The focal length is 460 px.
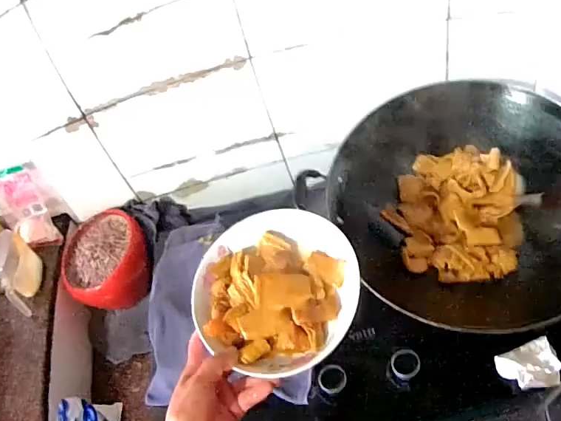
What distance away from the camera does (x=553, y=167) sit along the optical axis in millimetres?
618

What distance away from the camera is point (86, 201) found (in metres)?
0.992

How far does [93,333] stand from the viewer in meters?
0.921

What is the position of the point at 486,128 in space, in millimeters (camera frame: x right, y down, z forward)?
(327, -138, 680)

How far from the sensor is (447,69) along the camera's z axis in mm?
762

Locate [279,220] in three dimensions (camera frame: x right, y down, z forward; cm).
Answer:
(-0.1, 1.2, 53.6)

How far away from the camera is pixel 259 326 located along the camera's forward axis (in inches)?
18.00

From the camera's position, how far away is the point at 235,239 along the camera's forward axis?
0.534 metres

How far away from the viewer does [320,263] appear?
1.598 feet

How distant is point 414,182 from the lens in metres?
0.703

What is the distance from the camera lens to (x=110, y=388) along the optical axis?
2.851 feet
